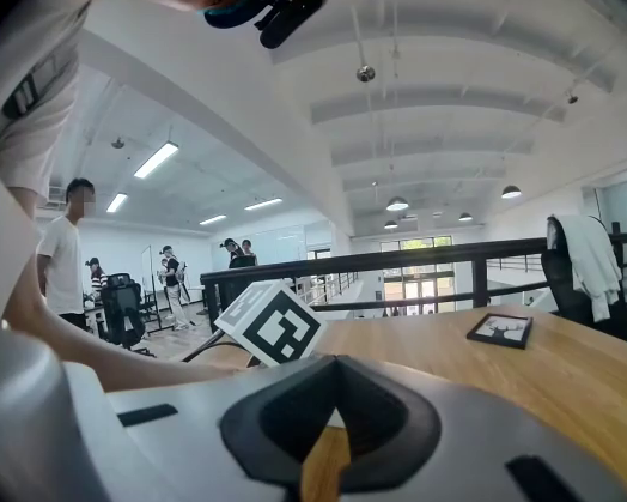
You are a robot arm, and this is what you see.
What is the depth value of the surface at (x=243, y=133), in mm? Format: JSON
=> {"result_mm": 1351}
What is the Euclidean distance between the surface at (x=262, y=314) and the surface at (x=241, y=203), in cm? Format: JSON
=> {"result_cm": 642.3}
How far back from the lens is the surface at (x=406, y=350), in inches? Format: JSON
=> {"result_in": 13.8}
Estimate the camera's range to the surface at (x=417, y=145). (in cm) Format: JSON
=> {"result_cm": 339.4}
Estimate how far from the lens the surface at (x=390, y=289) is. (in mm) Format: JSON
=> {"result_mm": 6079}
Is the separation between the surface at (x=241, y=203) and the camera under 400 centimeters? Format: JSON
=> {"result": false}
